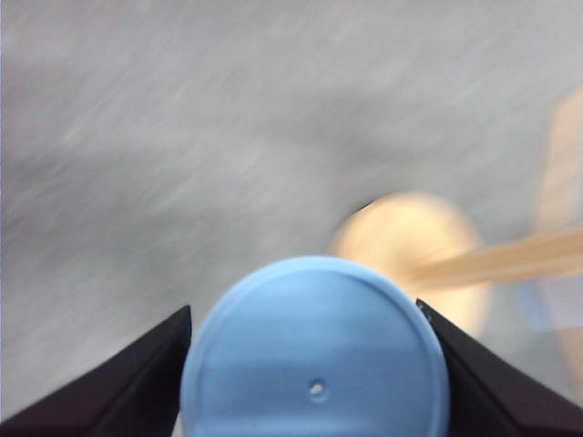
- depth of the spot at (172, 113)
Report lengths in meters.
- 0.341m
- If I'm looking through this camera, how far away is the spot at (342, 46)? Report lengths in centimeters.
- 43.8cm
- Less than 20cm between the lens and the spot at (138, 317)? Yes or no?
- No
